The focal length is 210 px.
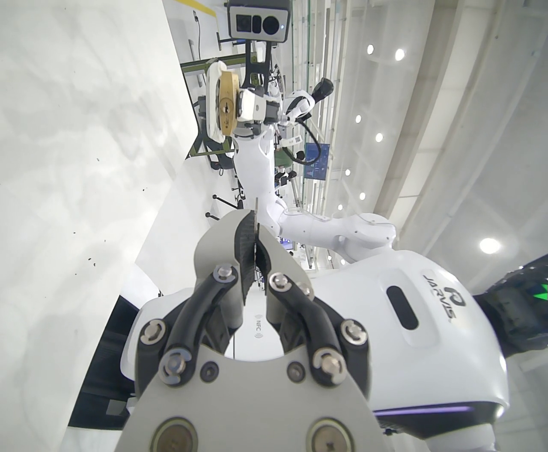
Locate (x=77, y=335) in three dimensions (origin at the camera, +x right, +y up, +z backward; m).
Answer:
(-0.195, -0.115, -0.205)

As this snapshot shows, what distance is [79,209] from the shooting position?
0.223 metres

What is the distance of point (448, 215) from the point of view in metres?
3.579

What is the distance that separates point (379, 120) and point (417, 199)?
1.917m

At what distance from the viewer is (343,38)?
402.3 centimetres

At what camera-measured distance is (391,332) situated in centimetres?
28.2

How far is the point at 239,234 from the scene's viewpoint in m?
0.112

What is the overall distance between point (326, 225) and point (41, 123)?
55.5 centimetres

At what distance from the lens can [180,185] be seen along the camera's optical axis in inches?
73.06

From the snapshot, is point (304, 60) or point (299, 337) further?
point (304, 60)

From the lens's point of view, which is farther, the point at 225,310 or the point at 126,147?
the point at 126,147

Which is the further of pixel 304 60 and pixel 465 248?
pixel 304 60

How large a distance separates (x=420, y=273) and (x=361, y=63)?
5.658m

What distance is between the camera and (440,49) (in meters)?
2.785

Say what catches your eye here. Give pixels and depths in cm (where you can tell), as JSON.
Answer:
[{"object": "brass padlock", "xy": [225, 91], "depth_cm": 15.4}, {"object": "thin metal key", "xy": [255, 222]}]

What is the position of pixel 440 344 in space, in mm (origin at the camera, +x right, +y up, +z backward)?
(236, -151, -248)

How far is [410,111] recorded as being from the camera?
12.077 feet

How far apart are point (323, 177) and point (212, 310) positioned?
18.422 feet
